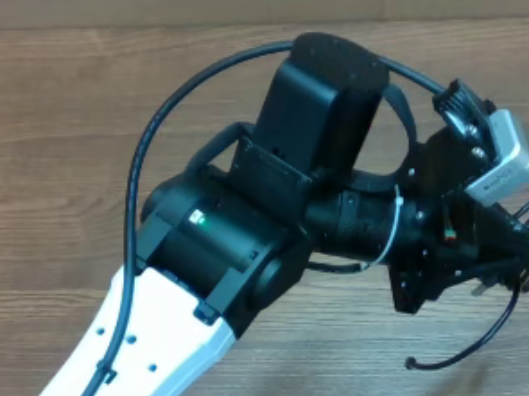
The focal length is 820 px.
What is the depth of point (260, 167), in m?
0.459
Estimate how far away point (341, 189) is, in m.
0.493
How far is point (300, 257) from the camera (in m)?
0.454
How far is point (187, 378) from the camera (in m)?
0.440
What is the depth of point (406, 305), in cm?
51.8
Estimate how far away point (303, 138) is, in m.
0.436
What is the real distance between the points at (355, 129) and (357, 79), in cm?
2.9
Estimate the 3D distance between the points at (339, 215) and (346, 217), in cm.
0.4
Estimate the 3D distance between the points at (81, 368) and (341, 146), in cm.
18.5
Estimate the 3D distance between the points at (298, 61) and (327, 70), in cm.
1.6
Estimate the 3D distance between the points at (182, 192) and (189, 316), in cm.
6.9
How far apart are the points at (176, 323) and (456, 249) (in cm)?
17.4
